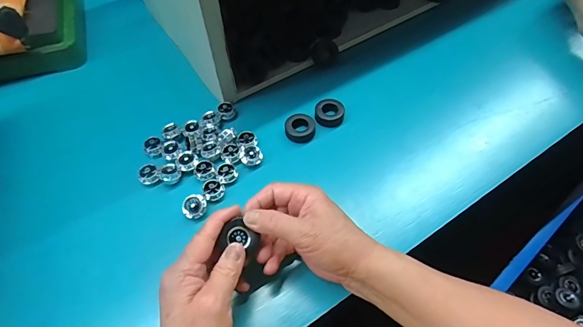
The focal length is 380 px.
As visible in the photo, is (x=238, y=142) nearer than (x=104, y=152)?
Yes

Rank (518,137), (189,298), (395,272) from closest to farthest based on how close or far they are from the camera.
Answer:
(189,298)
(395,272)
(518,137)

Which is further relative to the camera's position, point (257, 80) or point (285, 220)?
point (257, 80)

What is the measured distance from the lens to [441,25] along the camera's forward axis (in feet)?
2.324

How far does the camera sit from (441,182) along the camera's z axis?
0.439 meters

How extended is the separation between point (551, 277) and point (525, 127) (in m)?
0.290

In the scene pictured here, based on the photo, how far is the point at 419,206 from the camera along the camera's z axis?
41.8cm

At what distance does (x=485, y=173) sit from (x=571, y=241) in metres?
0.342

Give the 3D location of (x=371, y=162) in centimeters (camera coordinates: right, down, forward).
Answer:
(9.8, -0.1, 47.1)

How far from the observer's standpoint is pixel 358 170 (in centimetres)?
46.3

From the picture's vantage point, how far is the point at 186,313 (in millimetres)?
290

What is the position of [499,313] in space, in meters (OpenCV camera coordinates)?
(0.166, 0.120, 0.306)

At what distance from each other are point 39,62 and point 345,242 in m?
0.511

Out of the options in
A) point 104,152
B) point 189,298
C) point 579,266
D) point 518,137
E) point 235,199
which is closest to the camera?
point 189,298

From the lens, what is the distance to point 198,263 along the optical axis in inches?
12.38

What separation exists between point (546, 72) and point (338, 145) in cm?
37.8

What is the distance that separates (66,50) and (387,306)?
0.556 m

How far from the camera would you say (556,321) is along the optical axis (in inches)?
11.87

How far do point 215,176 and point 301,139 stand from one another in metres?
0.115

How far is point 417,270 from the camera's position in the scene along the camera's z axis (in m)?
0.327

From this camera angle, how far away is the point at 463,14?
733 millimetres

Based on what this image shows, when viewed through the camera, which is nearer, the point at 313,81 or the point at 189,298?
the point at 189,298

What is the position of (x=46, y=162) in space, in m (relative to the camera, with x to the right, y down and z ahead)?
(-0.320, -0.002, 0.500)
